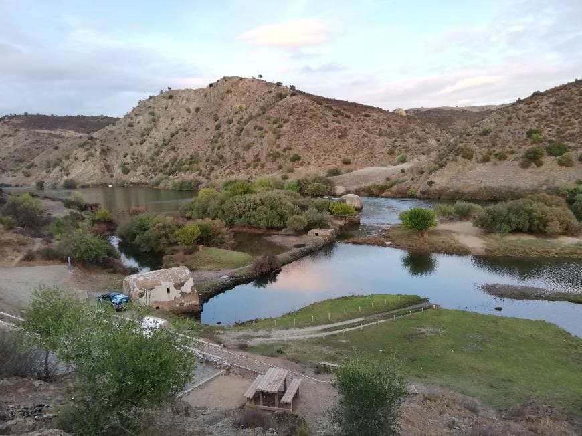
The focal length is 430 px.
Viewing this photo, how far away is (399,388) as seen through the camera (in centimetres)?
1335

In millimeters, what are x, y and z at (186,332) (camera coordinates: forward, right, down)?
(14195, -3446, 3754)

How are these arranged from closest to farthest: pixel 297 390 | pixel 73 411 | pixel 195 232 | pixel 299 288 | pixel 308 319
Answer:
pixel 73 411
pixel 297 390
pixel 308 319
pixel 299 288
pixel 195 232

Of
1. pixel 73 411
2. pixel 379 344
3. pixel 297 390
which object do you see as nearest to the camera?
pixel 73 411

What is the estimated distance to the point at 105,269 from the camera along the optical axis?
40750 millimetres

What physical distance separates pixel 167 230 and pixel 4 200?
35445mm

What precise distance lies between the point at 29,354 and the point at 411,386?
15379 mm

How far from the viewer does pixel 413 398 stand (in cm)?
1745

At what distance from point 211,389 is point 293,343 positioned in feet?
24.0

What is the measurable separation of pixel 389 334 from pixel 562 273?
21902 mm

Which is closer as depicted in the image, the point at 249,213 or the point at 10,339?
the point at 10,339

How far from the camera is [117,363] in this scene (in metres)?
11.4

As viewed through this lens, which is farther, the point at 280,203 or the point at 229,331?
the point at 280,203

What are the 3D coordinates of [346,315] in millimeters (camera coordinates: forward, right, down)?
(29422, 3811, 6640)

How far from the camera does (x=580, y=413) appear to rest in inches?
635

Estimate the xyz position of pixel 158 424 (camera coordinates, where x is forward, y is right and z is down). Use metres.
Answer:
(13.56, -4.15, 6.51)

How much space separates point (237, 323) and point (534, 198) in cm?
4154

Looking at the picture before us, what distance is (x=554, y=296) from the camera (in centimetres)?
3244

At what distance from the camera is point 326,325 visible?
27797 millimetres

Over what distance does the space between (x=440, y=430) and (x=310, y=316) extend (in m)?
15.4

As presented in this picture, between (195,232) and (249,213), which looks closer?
(195,232)

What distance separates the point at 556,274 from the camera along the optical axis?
123 ft

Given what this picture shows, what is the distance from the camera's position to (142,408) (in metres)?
12.5
